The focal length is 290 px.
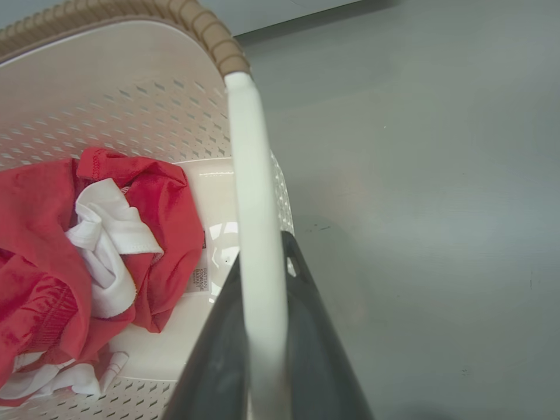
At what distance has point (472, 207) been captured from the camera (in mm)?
322

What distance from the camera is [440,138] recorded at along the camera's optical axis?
35.8 centimetres

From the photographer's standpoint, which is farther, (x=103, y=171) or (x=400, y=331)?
(x=400, y=331)

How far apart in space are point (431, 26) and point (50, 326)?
20.44 inches

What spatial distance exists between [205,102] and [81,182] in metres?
0.133

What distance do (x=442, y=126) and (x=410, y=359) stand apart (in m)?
0.278

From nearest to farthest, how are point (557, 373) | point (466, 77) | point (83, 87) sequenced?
point (83, 87), point (557, 373), point (466, 77)

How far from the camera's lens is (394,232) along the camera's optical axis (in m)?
0.325

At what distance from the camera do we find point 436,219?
1.062 ft

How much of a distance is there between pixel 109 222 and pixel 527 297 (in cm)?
39.1

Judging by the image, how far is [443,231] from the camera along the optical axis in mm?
318

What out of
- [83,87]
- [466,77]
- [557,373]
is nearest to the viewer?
[83,87]

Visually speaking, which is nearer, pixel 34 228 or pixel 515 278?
pixel 34 228

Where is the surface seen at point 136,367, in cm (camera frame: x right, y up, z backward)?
(-12.9, -14.2, -24.9)

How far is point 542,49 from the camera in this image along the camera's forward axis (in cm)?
34.1

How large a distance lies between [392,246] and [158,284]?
0.798ft

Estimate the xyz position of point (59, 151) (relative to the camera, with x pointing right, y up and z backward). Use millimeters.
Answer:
(-182, 48, -241)

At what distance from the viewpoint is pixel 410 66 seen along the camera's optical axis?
393 mm

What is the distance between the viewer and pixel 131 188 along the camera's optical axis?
0.811 feet

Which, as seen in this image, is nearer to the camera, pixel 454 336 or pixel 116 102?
pixel 116 102

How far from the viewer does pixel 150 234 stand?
0.229 metres

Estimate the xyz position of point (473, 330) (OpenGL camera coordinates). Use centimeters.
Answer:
(20.3, -12.6, -29.1)

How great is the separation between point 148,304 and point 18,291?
8.4 cm
